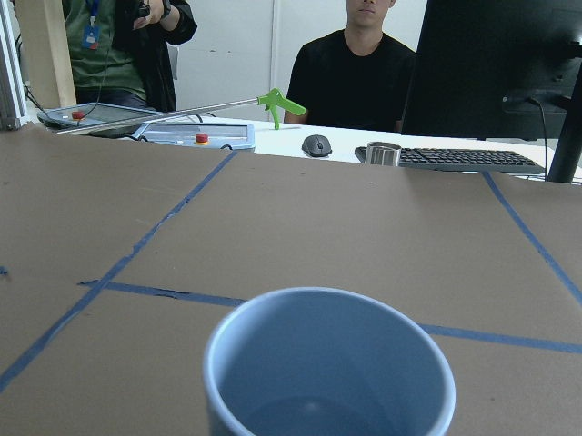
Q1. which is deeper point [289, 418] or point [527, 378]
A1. Point [527, 378].

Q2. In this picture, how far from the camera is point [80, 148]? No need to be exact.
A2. Around 26in.

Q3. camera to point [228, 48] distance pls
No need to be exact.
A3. Around 97in.

